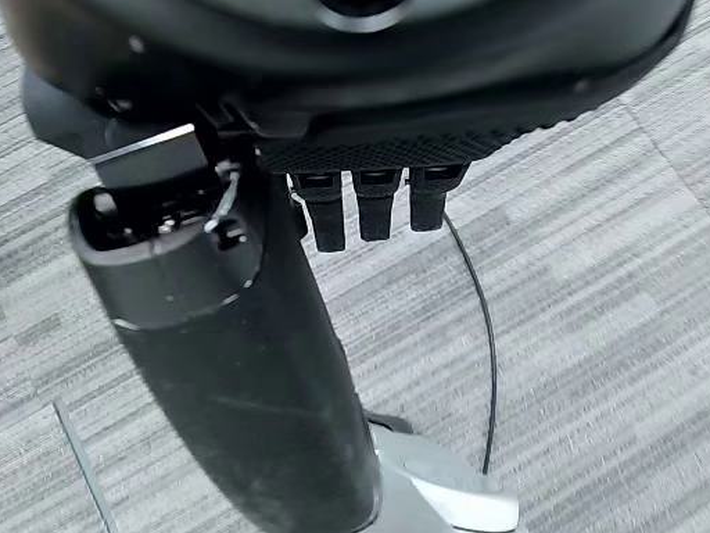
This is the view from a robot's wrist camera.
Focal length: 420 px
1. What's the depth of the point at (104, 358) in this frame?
21.2 in.
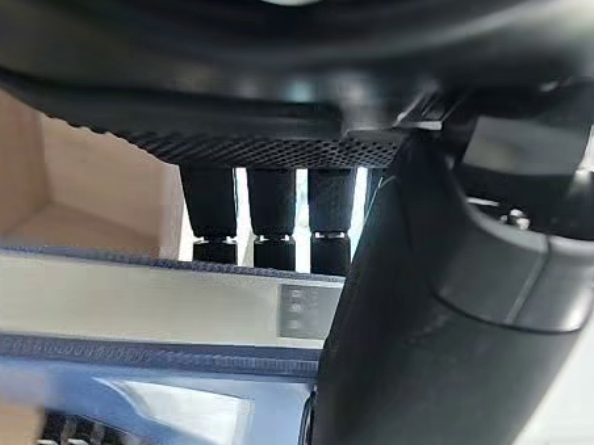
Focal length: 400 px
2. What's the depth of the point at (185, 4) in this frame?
1.8 in.
